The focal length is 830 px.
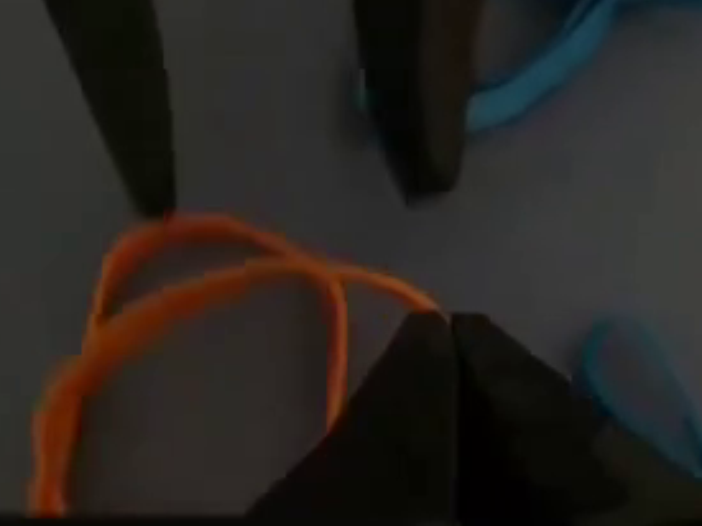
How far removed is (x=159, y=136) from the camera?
0.322ft

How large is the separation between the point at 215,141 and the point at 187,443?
5.9cm

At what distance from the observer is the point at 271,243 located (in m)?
0.15

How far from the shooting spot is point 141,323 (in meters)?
0.14

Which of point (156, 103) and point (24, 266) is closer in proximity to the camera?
point (156, 103)

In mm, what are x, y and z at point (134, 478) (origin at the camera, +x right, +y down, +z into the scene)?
(-33, 33, 129)

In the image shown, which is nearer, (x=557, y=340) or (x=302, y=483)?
(x=302, y=483)

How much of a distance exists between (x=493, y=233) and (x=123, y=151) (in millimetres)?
79

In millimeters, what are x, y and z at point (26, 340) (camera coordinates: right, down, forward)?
(-53, 13, 138)

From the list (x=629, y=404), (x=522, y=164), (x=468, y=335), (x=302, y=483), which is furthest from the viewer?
(x=522, y=164)

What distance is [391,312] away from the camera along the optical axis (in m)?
0.14

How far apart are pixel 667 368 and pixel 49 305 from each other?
106 millimetres

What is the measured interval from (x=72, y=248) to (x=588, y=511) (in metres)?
0.11

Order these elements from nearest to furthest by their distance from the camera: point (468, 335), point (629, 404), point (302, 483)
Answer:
point (302, 483), point (468, 335), point (629, 404)

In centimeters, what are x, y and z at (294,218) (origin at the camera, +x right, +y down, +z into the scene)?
(-1.0, -0.8, 15.3)

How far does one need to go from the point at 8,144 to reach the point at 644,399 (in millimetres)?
124

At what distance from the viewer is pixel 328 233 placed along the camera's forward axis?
152 mm

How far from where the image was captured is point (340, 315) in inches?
5.61

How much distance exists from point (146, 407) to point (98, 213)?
1.51 inches

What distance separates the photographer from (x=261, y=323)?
0.14 m

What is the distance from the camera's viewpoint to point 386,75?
10.5 centimetres

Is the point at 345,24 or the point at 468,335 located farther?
the point at 345,24

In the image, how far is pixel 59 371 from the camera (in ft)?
0.45
